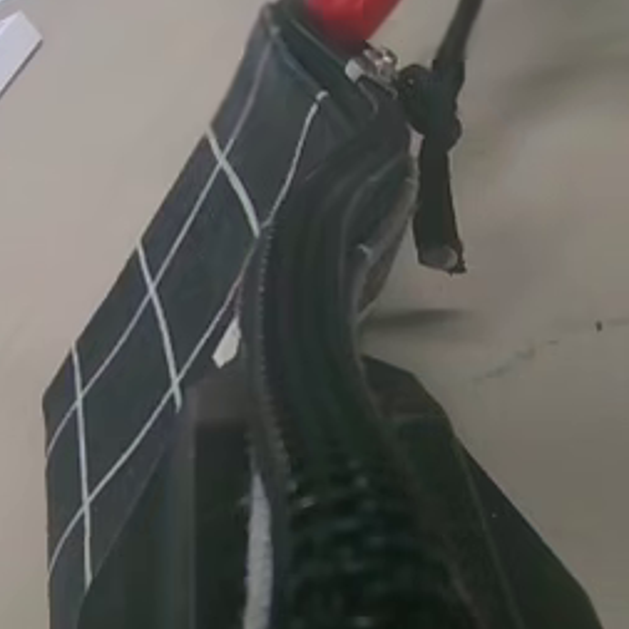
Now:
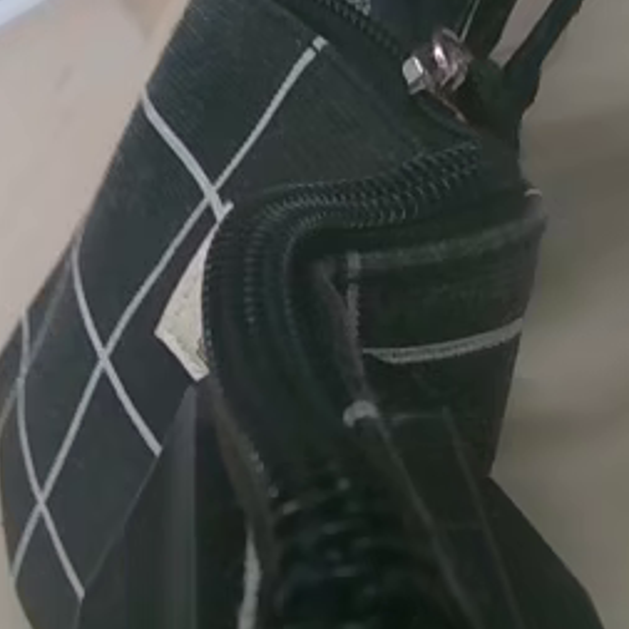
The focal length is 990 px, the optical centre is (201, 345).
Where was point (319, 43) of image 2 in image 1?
moved
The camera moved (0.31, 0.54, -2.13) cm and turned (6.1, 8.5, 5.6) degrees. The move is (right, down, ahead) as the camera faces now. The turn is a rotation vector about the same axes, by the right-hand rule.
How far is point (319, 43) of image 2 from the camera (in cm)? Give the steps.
In image 1: it moved, so can't triangulate
Depth ≈ 13.5 cm
